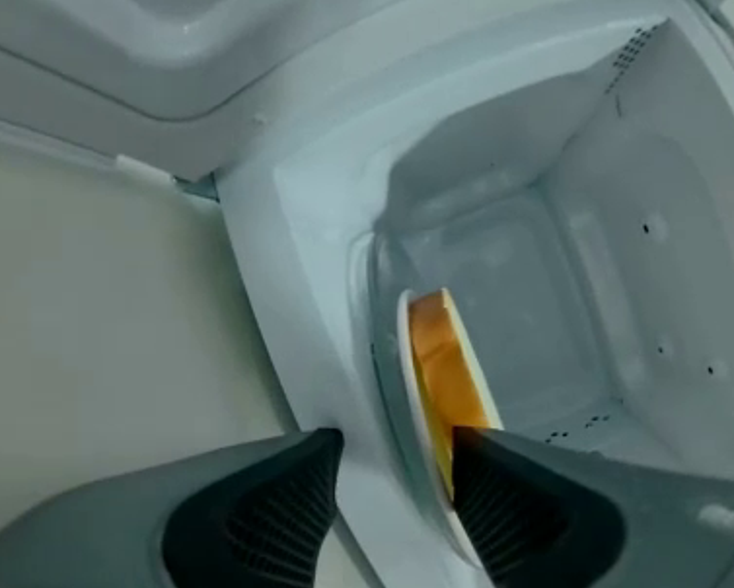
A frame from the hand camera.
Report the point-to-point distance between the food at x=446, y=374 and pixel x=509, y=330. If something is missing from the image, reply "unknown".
approximately 240mm

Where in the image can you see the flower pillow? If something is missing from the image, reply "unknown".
unknown

